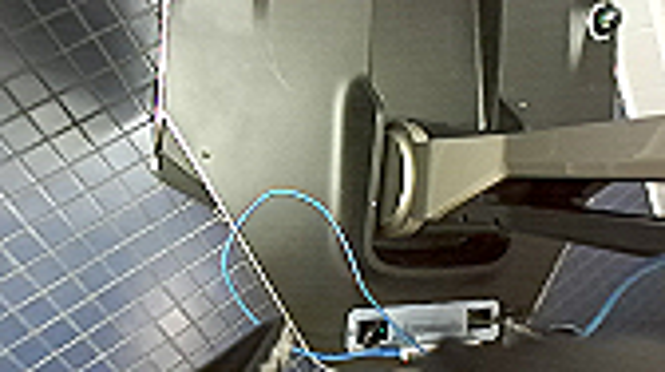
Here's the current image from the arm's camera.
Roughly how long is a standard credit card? A standard credit card is about 85.6 mm long.
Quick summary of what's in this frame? A blurry view of a dark grey panel or machine housing with a beige arm-like part, a thin blue cable looping near the bottom, and a tiled surface on the left.
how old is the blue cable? Can't tell its age from a photo.
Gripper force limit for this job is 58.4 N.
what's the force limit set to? It's set to 58.4 N.
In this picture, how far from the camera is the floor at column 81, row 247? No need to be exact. 24 in
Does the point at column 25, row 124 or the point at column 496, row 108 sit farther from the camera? The point at column 25, row 124
